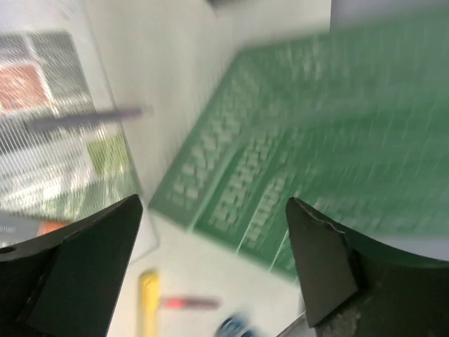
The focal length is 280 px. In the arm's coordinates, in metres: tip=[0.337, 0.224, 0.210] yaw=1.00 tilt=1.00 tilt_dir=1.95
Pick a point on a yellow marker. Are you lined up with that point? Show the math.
Yellow marker: at (149, 281)
Spot straight below the gripper: (99, 170)
Gap right in the image ≈ 0.049 m
Gap up in the image ≈ -0.142 m
Image right, in the arm's axes = (cos(yaw), sin(yaw)) = (cos(1.00), sin(1.00)) = (0.540, 0.841)
Image up, in the arm's axes = (-sin(yaw), cos(yaw)) = (-0.841, 0.540)
Move = gap right · image right + gap up · image up = 0.049 · (0.540, 0.841) + (-0.142) · (-0.841, 0.540) = (0.146, -0.035) m
Target = tip + move = (0.337, 0.224) + (0.146, -0.035) = (0.483, 0.189) m
Length of the move = √(0.146² + (-0.035)²) = 0.150 m
Lined up (within 0.02 m)? 0.150 ≥ 0.02, so no
